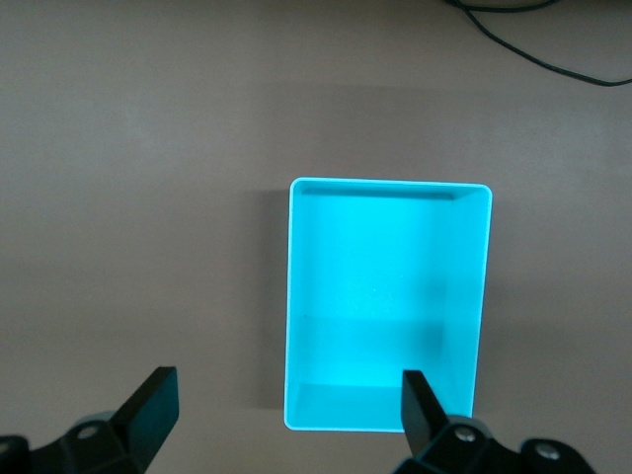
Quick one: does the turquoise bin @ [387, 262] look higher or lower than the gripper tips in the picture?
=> higher
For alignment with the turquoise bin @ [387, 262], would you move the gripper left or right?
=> right
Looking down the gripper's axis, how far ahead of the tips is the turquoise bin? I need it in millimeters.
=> 400
